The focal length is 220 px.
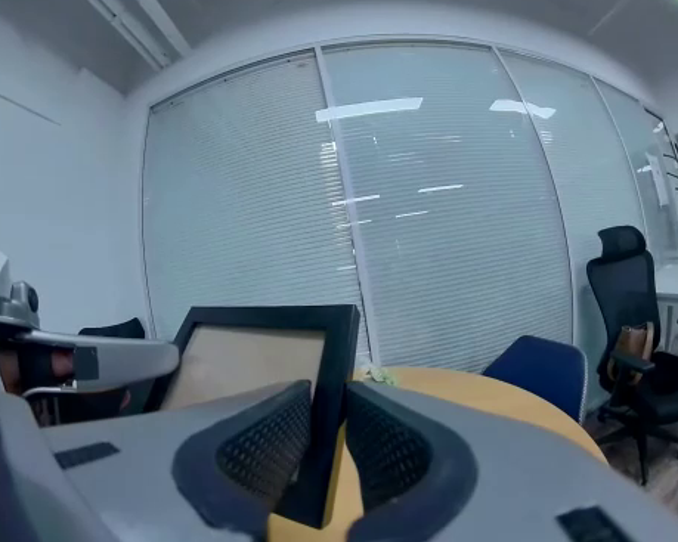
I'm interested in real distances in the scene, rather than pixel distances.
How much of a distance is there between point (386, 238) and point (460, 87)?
0.880 metres

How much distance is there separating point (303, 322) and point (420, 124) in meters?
1.055

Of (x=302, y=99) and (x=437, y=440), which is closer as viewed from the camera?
(x=437, y=440)

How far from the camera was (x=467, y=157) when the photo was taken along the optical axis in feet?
2.745

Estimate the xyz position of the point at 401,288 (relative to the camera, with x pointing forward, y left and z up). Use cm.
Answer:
(85.1, -24.2, -7.0)

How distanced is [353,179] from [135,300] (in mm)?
1176

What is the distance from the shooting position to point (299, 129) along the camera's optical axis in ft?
2.846

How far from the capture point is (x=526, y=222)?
2.714 ft

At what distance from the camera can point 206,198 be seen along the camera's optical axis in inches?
34.61

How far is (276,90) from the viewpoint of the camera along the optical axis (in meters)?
0.872

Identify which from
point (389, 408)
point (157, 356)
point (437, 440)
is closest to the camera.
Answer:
point (437, 440)

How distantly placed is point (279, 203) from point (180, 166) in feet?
1.892

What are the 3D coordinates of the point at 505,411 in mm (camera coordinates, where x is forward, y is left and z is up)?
(416, -406, -341)

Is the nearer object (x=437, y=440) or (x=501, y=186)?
(x=437, y=440)

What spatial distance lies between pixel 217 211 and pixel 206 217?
0.064 meters

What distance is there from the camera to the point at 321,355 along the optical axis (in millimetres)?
118

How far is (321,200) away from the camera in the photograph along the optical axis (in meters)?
0.865

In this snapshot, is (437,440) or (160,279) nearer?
(437,440)

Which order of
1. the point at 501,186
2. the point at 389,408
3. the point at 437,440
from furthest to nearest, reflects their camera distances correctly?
the point at 501,186, the point at 389,408, the point at 437,440

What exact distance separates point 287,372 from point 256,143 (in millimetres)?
1035

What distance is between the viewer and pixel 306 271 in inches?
34.07

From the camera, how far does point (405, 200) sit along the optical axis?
850 millimetres

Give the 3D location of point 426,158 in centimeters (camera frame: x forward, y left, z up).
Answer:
(84.5, -36.8, 47.1)
